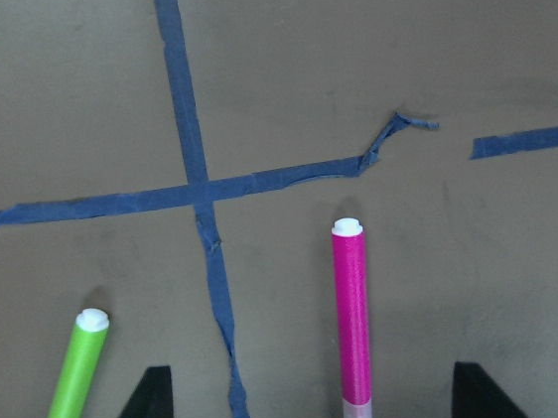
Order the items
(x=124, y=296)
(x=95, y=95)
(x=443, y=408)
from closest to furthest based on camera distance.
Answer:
(x=95, y=95) < (x=124, y=296) < (x=443, y=408)

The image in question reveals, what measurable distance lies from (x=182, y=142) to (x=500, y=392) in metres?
0.163

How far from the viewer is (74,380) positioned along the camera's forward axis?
227 mm

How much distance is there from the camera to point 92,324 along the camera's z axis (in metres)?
0.222

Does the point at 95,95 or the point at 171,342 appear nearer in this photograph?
the point at 95,95

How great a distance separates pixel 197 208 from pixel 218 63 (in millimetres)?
69

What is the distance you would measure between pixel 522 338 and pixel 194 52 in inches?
8.96

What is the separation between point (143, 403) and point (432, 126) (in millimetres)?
175

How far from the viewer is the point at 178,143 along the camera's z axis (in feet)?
0.712

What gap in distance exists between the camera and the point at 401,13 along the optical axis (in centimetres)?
21.1

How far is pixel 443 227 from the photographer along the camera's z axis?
235 mm

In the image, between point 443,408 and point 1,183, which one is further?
point 443,408

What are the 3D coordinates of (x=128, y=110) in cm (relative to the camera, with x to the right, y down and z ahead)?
(-7.0, -4.6, 21.2)

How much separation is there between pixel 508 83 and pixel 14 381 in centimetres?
29.0

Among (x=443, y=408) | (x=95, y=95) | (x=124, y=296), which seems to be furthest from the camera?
(x=443, y=408)

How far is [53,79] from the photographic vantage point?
0.207m

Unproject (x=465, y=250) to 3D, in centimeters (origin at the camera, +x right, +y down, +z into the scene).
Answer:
(9.7, 2.2, 23.8)

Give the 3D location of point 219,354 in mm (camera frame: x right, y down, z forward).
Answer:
(-31, 77, 242)

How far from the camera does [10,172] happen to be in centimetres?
21.5

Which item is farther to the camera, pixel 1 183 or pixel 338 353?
pixel 338 353

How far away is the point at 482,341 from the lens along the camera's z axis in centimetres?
25.0

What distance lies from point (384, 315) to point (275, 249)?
0.069 m

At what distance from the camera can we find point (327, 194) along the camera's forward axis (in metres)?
0.227
